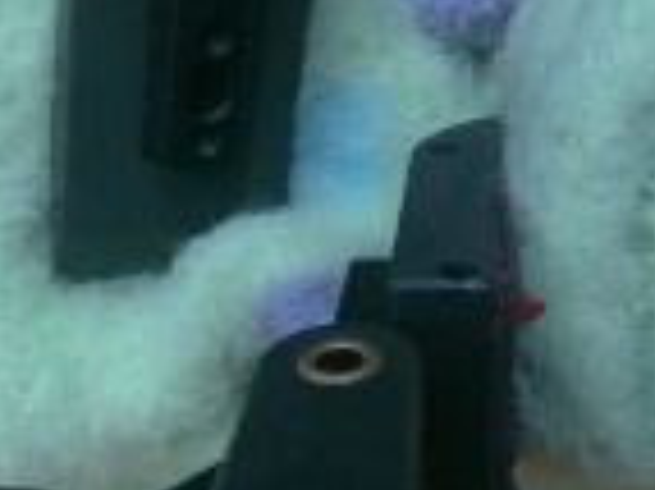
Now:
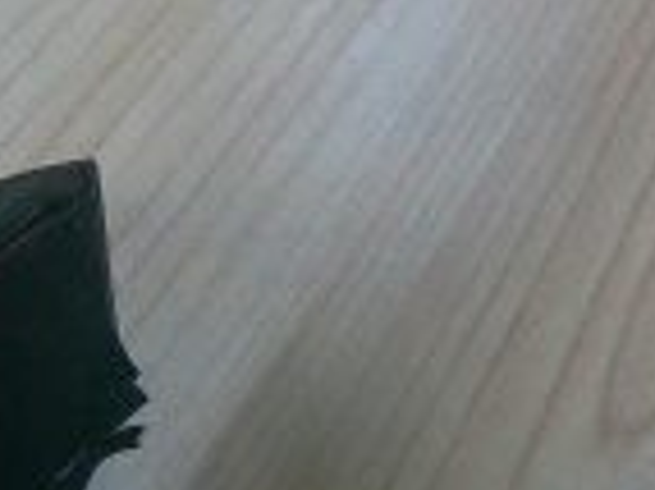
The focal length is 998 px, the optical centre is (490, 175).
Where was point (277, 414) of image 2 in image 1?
out of view
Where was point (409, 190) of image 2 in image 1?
out of view
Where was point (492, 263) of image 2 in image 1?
out of view
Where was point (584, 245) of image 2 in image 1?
out of view
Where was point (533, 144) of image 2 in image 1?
out of view
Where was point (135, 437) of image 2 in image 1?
out of view
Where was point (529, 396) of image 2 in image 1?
out of view
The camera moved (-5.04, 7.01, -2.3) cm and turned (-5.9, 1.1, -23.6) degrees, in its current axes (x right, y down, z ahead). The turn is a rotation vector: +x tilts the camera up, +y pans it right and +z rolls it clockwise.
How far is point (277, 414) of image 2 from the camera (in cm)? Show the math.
Same point in image 1: out of view, so can't triangulate
Estimated depth ≈ 11.1 cm
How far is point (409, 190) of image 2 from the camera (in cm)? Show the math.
Same point in image 1: out of view, so can't triangulate
Estimated depth ≈ 12.3 cm
